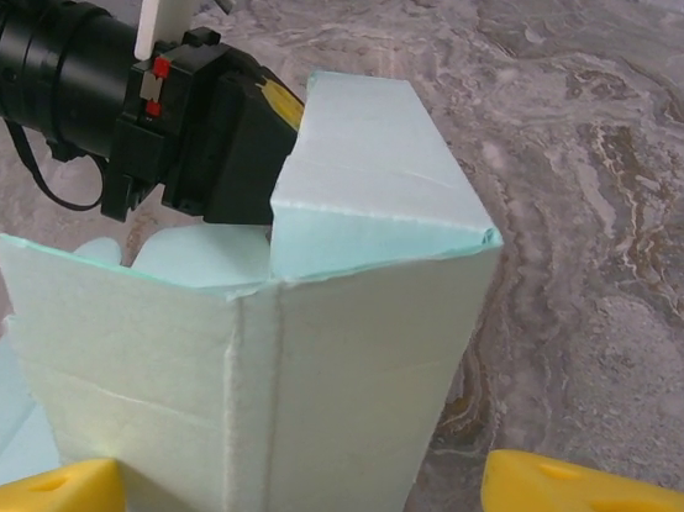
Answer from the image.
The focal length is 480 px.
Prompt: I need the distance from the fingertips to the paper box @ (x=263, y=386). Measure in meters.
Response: Roughly 0.030 metres

